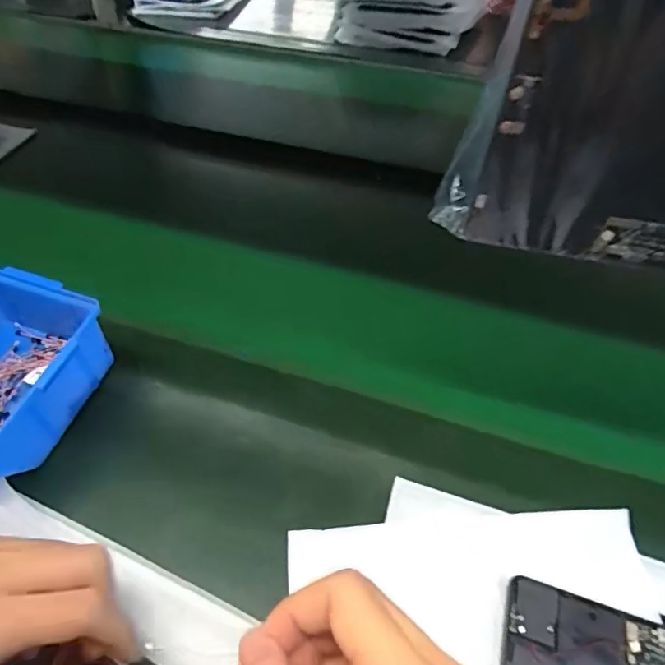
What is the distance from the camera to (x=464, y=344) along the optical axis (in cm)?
42.6

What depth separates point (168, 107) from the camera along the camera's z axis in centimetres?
86.4

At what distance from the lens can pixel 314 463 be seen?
0.345 metres

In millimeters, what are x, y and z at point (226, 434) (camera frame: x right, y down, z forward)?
(-75, 70, 350)

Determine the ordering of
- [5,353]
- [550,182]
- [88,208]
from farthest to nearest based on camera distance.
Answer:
[88,208]
[5,353]
[550,182]

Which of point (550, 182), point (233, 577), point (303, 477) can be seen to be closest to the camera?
point (550, 182)

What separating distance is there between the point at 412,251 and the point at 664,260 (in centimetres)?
34.7

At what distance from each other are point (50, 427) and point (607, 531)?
0.350 metres

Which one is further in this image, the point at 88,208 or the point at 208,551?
the point at 88,208

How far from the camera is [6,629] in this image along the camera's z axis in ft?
0.623

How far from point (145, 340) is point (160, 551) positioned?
173 mm

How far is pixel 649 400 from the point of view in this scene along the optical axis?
0.412 metres

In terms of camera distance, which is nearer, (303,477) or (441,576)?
(441,576)

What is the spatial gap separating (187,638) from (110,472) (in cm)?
11.7

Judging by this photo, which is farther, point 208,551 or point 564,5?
point 208,551

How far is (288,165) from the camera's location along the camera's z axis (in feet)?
2.072

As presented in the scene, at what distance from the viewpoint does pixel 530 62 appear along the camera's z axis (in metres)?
0.204

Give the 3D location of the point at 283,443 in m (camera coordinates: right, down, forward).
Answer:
(-0.035, 0.076, 0.351)

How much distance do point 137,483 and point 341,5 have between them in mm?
915

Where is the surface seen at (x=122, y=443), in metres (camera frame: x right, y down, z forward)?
(-0.145, 0.076, 0.341)

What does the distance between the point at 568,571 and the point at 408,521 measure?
0.291 feet

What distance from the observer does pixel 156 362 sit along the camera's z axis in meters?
0.398

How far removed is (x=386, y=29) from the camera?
902mm
